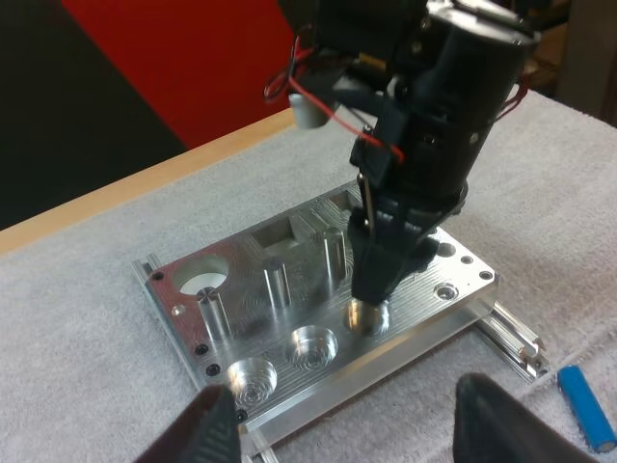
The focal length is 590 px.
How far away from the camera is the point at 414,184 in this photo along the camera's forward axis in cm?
31.5

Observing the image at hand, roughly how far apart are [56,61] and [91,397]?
0.597 meters

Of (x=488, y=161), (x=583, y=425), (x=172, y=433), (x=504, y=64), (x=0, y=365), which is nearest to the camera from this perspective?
(x=172, y=433)

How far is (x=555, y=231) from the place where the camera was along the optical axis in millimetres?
574

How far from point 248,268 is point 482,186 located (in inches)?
11.08

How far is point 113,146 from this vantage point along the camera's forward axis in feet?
3.335

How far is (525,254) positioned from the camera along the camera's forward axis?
0.547 meters

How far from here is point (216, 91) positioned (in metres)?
1.081

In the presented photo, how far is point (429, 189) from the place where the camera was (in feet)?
1.032

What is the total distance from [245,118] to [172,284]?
0.712 meters

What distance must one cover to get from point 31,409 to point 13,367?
5.5cm

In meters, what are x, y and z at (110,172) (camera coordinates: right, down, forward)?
(-0.369, -0.125, 1.040)

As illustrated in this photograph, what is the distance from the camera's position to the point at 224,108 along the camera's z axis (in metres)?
1.113

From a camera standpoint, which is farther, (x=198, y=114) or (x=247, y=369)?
(x=198, y=114)

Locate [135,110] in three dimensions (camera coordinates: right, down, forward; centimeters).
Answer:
(-31.5, -22.6, 100.6)

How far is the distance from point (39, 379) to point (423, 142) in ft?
1.315

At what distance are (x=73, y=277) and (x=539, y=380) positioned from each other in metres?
0.450

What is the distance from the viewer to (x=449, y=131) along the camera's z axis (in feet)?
0.952

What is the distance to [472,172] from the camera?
655mm

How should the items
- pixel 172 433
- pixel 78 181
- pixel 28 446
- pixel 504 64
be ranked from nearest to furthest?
pixel 172 433
pixel 504 64
pixel 28 446
pixel 78 181

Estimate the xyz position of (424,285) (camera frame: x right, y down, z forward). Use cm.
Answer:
(8.4, 3.4, 47.5)

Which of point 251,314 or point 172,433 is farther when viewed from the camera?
point 251,314
